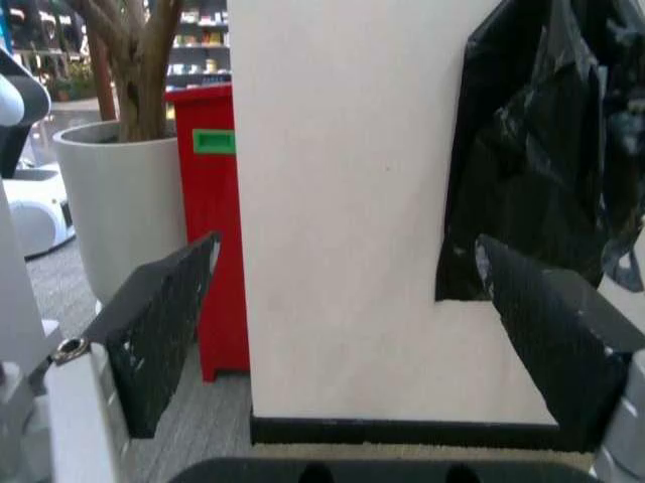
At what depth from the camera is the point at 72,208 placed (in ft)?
2.766

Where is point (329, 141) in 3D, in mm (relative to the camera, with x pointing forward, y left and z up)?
(583, -15, 137)

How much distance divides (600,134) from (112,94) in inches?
55.67

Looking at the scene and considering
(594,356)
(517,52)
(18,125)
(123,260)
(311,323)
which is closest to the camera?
(594,356)

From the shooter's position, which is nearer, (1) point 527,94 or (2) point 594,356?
(2) point 594,356

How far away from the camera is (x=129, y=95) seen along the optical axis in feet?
2.845

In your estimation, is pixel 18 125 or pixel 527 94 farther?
pixel 18 125

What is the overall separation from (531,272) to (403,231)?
21.00 inches

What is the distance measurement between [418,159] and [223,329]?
57.8cm

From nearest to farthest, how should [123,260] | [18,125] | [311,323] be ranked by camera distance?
[311,323] → [123,260] → [18,125]

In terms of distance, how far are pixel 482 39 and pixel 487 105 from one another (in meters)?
0.077

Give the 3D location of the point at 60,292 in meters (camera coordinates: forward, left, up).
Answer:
(1.251, 1.016, -0.144)

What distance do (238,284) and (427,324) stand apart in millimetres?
451

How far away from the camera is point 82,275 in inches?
53.20

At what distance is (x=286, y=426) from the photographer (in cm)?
75.3

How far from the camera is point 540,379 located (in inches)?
3.76

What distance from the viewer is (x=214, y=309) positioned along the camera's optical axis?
2.703ft

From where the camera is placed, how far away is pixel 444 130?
572 millimetres

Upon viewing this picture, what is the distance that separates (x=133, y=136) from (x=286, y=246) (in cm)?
56.0

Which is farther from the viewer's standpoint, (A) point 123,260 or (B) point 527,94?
(A) point 123,260

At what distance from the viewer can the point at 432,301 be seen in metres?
0.666

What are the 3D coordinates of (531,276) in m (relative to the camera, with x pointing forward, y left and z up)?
(0.100, -0.066, -0.008)

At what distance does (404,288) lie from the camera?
0.660 metres
